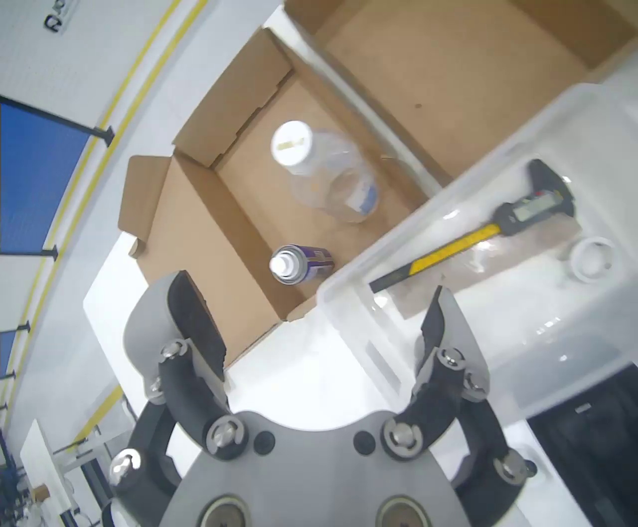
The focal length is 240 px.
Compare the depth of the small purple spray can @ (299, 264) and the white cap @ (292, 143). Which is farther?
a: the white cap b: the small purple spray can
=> b
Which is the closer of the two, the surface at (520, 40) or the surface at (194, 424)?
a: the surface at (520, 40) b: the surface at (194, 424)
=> b
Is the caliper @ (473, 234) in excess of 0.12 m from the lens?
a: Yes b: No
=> a
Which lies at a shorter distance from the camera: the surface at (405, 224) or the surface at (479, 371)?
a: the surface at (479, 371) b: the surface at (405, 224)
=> a
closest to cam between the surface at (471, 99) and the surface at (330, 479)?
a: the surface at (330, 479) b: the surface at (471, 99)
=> a
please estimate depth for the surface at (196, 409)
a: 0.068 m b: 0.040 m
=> a
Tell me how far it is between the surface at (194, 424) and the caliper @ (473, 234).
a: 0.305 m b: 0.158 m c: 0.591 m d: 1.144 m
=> a
